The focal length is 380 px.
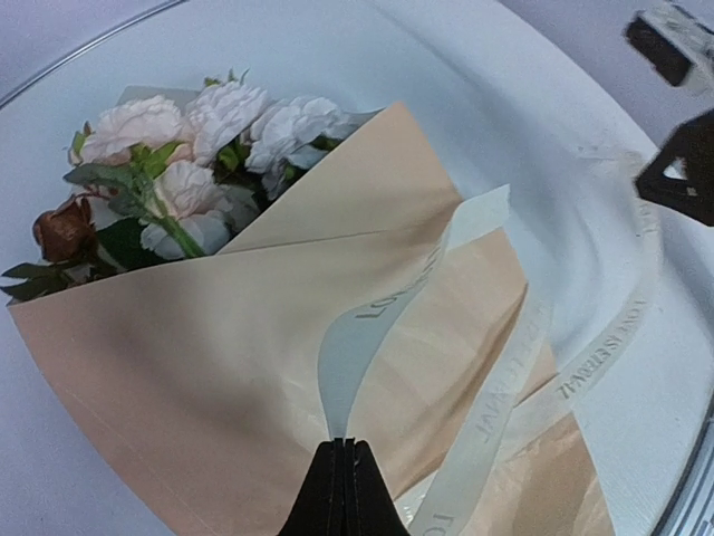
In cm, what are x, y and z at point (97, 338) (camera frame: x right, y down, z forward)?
(-11.9, 3.7, 15.1)

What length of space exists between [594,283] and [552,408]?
13.7 centimetres

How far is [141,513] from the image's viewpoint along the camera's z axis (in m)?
0.168

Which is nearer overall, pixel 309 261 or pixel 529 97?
pixel 309 261

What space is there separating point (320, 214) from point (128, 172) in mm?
104

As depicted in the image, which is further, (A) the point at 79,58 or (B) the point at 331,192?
(A) the point at 79,58

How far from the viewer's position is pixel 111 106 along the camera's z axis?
0.263 m

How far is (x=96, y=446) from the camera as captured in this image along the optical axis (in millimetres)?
154

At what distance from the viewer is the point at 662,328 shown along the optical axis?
0.888 feet

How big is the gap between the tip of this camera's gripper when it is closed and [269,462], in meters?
0.082

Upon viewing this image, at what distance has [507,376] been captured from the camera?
0.642 feet

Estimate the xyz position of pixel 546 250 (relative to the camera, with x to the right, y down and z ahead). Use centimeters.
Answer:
(15.9, -0.8, 27.5)

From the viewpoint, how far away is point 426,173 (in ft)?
0.715

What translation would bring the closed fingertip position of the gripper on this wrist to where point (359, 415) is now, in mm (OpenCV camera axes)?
(5, 19, 71)

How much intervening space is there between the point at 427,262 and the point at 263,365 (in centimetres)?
9.9

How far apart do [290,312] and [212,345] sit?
38 mm

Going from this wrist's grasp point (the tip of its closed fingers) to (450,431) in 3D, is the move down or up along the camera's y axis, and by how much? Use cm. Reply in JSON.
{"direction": "down", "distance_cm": 3.5}

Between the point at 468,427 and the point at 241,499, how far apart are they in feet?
0.394

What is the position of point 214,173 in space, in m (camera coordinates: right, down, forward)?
(-0.083, -0.055, 0.225)

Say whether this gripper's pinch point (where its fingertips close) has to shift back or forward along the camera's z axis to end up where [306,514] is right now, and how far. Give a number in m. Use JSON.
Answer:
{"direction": "back", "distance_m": 0.033}

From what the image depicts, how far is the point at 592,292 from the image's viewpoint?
270 mm

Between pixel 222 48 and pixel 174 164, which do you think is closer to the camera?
pixel 174 164

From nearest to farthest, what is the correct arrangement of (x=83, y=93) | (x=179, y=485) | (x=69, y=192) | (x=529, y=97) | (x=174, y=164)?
(x=179, y=485), (x=174, y=164), (x=69, y=192), (x=83, y=93), (x=529, y=97)

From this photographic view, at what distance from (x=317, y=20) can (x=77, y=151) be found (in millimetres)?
267

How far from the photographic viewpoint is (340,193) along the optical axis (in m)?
0.193

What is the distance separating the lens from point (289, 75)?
0.981 ft

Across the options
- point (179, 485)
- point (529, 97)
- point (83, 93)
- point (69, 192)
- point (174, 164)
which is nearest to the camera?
point (179, 485)
